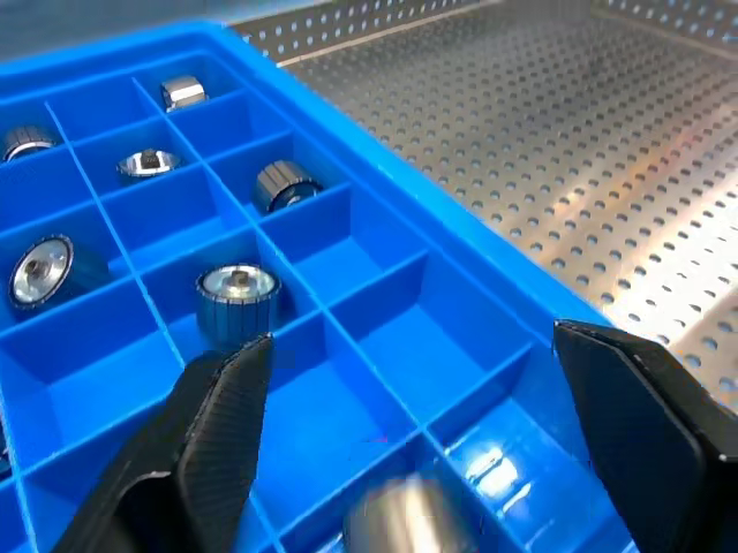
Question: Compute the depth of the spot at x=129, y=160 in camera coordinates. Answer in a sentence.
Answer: The range from the camera to the spot at x=129, y=160 is 23.5 centimeters.

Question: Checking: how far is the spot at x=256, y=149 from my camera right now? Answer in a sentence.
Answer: In this image, the depth of the spot at x=256, y=149 is roughly 23.2 centimeters.

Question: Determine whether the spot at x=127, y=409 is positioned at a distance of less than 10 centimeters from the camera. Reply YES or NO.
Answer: NO

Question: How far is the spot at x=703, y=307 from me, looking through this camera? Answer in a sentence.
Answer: The spot at x=703, y=307 lies at roughly 21.9 centimeters from the camera.

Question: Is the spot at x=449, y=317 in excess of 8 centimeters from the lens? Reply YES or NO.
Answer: YES

